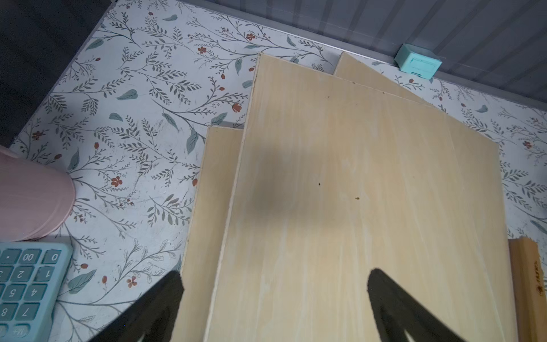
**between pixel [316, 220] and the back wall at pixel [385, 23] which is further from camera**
The back wall at pixel [385, 23] is the farther one.

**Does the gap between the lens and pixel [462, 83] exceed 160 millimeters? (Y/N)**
Y

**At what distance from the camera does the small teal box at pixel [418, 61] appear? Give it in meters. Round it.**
The small teal box at pixel [418, 61] sits about 0.34 meters away.

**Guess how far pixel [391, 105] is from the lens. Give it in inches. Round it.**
Its depth is about 11 inches.

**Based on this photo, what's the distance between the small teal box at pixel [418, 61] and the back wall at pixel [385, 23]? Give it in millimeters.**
It's about 89 millimeters.

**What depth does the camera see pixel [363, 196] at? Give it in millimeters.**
It's roughly 214 millimeters from the lens.

